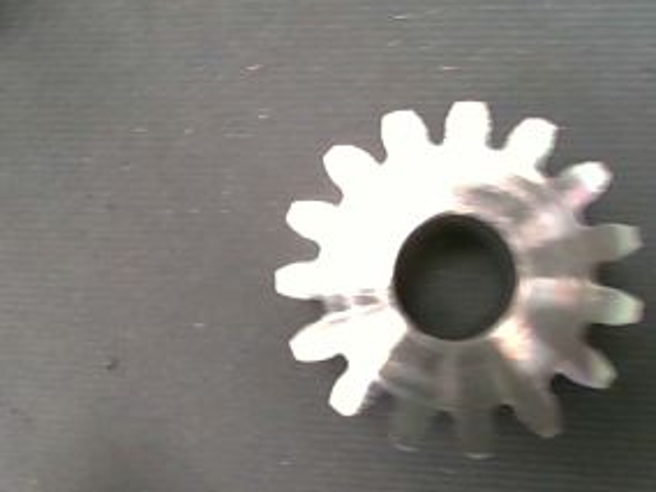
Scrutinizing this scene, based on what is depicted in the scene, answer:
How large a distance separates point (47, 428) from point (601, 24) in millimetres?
99

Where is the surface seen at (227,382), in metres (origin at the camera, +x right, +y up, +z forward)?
(-0.015, -0.020, 0.130)

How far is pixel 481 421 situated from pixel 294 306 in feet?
0.121

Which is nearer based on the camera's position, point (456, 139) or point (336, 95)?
point (456, 139)

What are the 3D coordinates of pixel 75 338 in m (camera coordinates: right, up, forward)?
(-0.038, -0.014, 0.132)

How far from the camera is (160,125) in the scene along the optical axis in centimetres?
13.4

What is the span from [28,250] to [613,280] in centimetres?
8.5

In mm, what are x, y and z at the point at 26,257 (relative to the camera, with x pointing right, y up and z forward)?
(-46, -2, 133)

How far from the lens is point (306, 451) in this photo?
0.420 ft

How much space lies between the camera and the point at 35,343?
0.132m

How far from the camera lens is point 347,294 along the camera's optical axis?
0.347ft

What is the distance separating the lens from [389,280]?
0.105m

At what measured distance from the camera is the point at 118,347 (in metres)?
0.131

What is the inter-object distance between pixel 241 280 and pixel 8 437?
0.141 feet

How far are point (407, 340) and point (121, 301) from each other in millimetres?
48

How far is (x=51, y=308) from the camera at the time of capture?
133 millimetres

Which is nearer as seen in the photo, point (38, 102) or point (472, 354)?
point (472, 354)

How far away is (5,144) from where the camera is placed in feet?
0.443

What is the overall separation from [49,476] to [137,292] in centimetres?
3.1

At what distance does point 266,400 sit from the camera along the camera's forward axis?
129mm

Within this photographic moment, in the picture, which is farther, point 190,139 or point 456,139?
point 190,139
